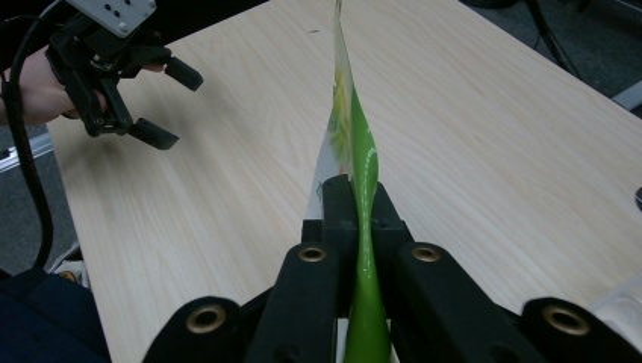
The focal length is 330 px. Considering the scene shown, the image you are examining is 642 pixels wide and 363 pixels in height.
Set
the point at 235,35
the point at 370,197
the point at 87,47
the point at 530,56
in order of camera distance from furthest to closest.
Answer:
1. the point at 235,35
2. the point at 530,56
3. the point at 87,47
4. the point at 370,197

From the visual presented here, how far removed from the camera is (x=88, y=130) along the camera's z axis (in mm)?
286

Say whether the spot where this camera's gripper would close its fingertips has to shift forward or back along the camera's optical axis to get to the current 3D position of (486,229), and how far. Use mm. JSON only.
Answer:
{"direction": "forward", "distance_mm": 212}

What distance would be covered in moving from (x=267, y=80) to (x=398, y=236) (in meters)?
0.399

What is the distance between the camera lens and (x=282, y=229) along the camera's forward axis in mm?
337

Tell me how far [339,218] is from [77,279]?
0.393 m

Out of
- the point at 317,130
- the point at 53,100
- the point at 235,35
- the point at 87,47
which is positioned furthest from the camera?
the point at 235,35

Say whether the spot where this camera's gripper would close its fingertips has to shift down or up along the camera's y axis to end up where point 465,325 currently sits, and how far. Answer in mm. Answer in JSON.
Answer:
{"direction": "down", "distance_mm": 16}

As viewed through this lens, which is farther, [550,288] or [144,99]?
[144,99]

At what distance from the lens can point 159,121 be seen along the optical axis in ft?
1.368

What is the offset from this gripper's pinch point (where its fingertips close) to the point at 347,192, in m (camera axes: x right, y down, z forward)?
(-0.001, -0.003, -0.015)

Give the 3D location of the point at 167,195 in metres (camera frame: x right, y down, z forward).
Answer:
(-0.170, 0.016, 0.365)

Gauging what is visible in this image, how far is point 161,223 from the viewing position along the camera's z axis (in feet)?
1.144

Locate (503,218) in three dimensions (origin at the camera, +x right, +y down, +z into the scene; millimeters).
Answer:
(183, 38, 328)

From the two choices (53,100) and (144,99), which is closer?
(53,100)

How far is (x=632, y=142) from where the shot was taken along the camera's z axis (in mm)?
361

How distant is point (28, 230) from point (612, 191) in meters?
1.421

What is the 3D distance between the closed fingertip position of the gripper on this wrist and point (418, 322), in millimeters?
57

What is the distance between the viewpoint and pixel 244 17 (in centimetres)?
50.8

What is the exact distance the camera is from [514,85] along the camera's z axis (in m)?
0.410

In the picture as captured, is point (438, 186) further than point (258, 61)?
No

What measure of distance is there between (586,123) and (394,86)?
223mm

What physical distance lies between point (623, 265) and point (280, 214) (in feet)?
1.066

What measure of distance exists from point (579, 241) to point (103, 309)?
17.99 inches

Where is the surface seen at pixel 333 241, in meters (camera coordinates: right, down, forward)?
(0.003, 0.015, 0.081)

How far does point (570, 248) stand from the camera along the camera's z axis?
30.9 centimetres

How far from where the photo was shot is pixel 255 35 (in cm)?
48.5
